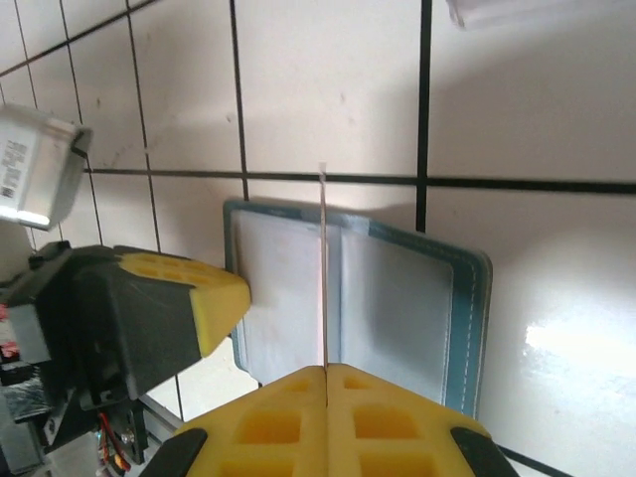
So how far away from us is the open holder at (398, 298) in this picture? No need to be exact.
0.15 m.
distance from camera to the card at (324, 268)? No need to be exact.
0.17 m.
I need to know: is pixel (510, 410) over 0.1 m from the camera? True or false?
True.
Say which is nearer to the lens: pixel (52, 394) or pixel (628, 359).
Pixel (628, 359).
